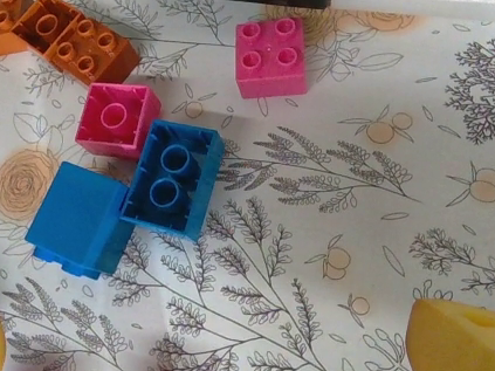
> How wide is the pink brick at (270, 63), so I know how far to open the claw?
Approximately 3.0 cm.
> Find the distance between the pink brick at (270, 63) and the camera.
Approximately 21.0 cm.
